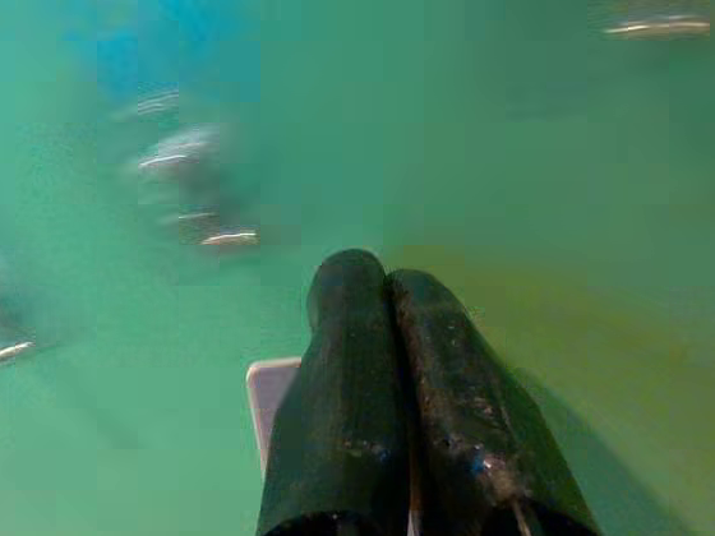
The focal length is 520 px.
Depth estimate for pixel <378, 337>, please. Measure in centimetres.

7.0 cm.

camera to pixel <444, 388> distance pls
Measure in centimetres.

6.4 cm.

Estimate the distance between the camera and pixel <436, 74>. Measure in centimetres.

9.0 cm.

please estimate depth for pixel <67, 130>
Measure in centimetres.

12.4 cm.

Which is further off, pixel <79, 328> or pixel <402, 64>?

Pixel <79, 328>.

